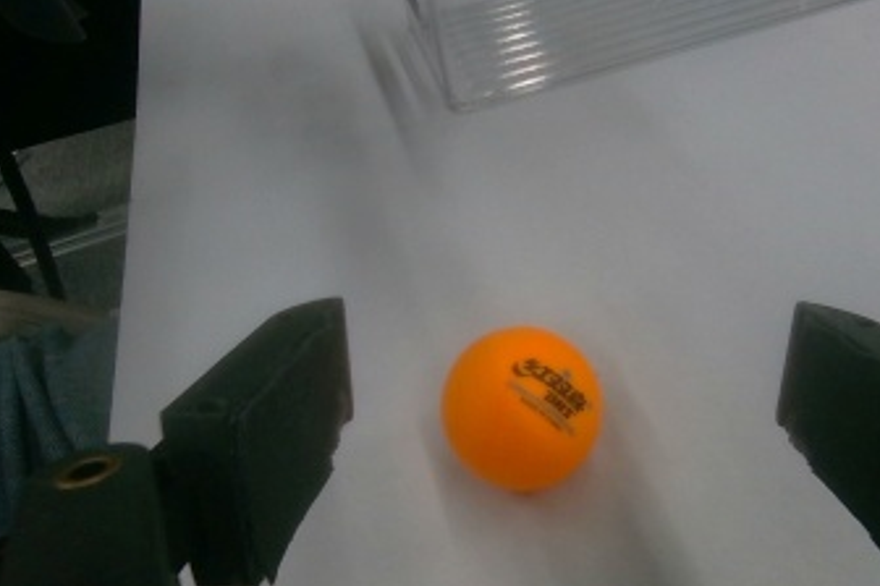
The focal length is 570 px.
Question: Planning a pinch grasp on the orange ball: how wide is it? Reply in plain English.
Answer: About 3.7 cm across.

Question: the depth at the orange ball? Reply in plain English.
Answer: About 12.2 cm.

